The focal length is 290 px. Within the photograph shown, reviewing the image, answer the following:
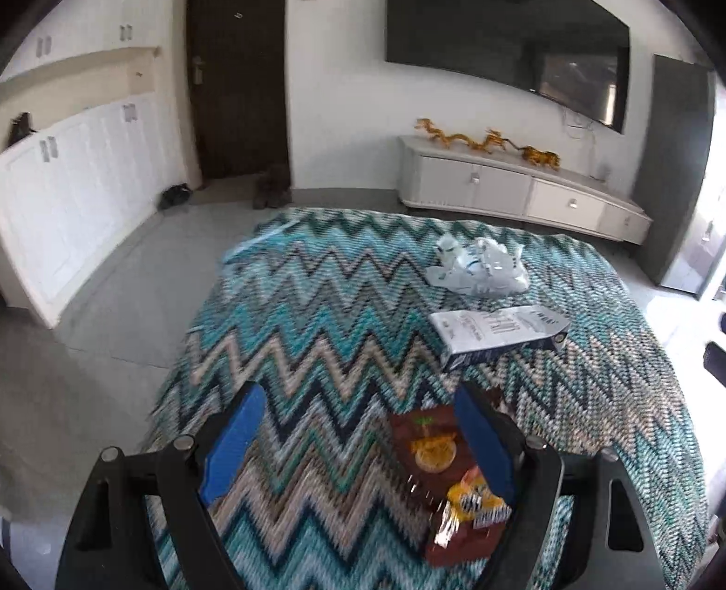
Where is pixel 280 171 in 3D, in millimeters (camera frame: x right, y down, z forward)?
(-526, -798, 1672)

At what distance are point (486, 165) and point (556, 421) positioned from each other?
4.271 ft

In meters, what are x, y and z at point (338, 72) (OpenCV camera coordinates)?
(-0.120, -1.127, 1.124)

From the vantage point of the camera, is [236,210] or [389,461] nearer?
[389,461]

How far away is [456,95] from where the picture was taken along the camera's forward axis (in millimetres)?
1157

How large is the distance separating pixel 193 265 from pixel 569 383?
1.430 m

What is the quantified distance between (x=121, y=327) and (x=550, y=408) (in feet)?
4.530

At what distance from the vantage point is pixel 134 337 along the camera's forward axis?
85.5 centimetres

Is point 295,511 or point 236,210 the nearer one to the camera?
point 295,511

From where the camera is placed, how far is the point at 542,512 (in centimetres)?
4.1

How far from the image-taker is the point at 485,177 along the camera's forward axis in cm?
121.5

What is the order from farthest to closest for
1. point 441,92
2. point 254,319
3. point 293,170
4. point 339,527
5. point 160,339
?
point 293,170
point 441,92
point 160,339
point 254,319
point 339,527

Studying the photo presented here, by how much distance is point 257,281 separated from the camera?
0.975 feet

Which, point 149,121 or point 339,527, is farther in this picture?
point 149,121

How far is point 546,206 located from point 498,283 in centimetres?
142.6

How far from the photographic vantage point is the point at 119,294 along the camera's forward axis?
104.8cm

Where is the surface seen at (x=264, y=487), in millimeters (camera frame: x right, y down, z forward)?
(-64, 125, 147)

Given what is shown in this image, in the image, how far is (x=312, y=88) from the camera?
119.2 centimetres

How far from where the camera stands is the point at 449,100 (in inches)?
46.51

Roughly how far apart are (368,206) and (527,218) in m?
0.881

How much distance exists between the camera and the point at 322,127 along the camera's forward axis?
1338mm

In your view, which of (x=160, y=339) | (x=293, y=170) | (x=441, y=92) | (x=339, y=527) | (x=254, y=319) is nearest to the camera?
(x=339, y=527)

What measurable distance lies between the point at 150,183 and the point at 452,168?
80.35 inches
